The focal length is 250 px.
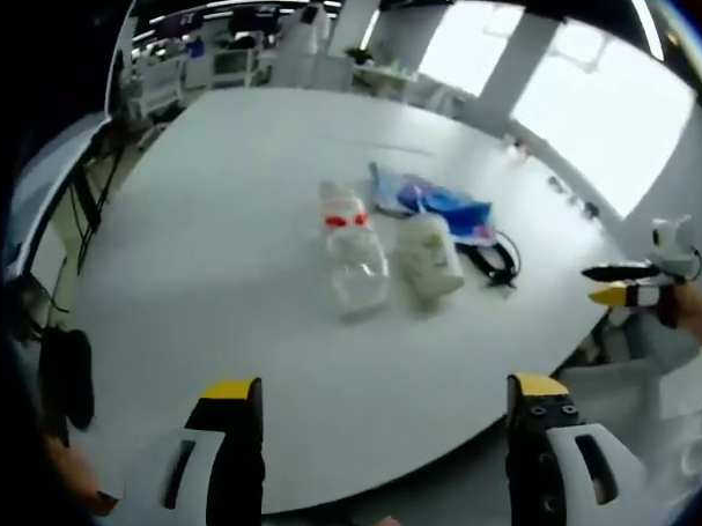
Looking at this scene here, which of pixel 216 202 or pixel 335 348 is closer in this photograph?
pixel 335 348

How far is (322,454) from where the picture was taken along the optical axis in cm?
15.2

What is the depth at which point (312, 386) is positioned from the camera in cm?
19.0

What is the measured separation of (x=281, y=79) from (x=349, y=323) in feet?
4.522

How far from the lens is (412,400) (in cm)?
19.7

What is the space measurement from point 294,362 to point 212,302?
103 mm

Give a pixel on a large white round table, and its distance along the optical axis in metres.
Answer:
(215, 257), 0.250 metres

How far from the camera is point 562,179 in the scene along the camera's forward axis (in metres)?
1.622

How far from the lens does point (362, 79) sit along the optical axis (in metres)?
3.313

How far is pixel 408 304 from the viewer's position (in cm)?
26.7

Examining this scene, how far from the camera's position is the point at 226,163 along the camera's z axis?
37.1 cm

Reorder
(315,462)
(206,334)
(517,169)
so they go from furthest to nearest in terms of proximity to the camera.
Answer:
(517,169) > (206,334) > (315,462)

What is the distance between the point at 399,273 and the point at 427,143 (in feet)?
1.762

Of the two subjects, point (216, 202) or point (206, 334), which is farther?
point (216, 202)

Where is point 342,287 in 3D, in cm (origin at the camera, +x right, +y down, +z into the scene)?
(-0.9, 2.6, 26.0)

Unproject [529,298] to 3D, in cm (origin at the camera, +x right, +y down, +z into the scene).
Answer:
(28.9, 5.6, 32.3)

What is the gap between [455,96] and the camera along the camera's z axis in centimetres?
229.1

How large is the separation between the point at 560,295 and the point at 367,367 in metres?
0.426
